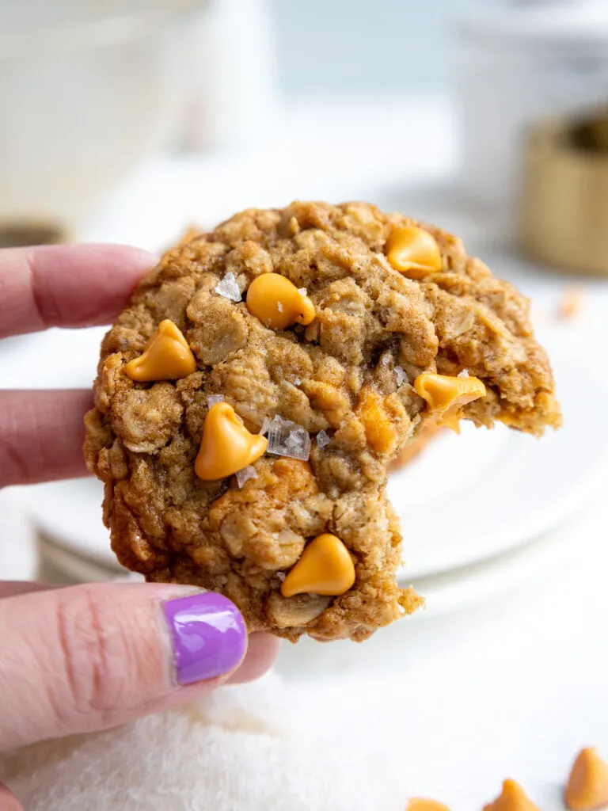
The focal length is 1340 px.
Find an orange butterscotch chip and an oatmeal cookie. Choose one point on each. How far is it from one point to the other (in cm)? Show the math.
Orange butterscotch chip: pixel (226, 444), depth ≈ 19.0 cm
Oatmeal cookie: pixel (305, 394), depth ≈ 19.5 cm
Offset across the image ≈ 1.3 cm
Depth offset = 19.5 − 19.0 = 0.5 cm
Distance = √(offset across the image² + depth offset²) = √(1.3² + 0.5²) = 1.4 cm
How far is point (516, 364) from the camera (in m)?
0.20
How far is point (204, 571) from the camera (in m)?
0.19
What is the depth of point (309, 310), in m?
0.20
